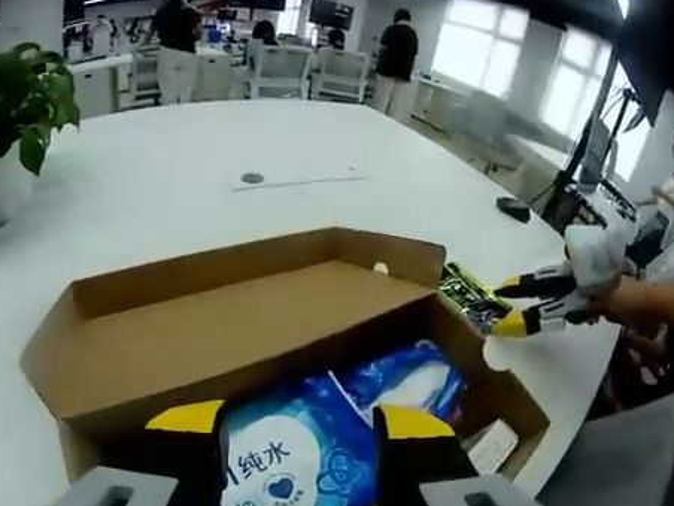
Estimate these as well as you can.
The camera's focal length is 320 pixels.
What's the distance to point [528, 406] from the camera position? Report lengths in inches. 7.4 inches, roughly.
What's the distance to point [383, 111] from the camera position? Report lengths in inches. 130.9 inches, roughly.
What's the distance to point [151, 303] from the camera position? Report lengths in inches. 10.2 inches, roughly.
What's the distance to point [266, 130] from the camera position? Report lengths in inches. 28.6 inches, roughly.
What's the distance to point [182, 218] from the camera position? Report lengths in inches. 15.7 inches, roughly.
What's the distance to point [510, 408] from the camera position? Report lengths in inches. 7.9 inches, roughly.
